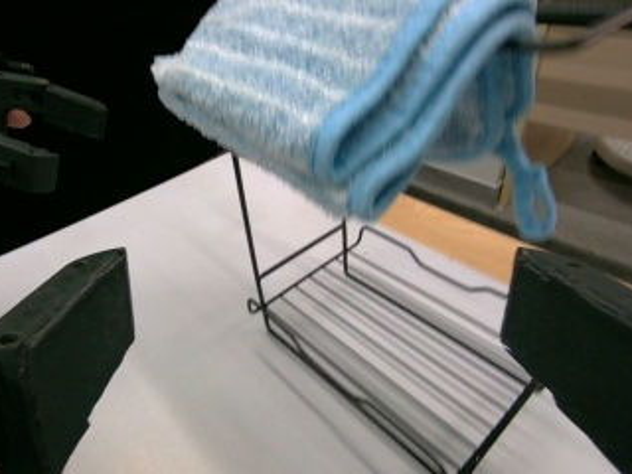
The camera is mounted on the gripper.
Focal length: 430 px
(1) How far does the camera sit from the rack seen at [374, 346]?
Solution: 37.7 cm
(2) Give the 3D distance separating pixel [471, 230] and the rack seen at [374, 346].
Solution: 22.8 cm
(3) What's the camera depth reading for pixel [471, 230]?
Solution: 53.0 cm
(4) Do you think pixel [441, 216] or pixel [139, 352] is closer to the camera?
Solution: Pixel [139, 352]
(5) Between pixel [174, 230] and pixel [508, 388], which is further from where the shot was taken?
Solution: Pixel [174, 230]
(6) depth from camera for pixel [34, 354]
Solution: 5.8 cm
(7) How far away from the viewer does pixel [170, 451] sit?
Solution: 30.9 cm
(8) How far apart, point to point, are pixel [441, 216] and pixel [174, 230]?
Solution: 33.9 cm
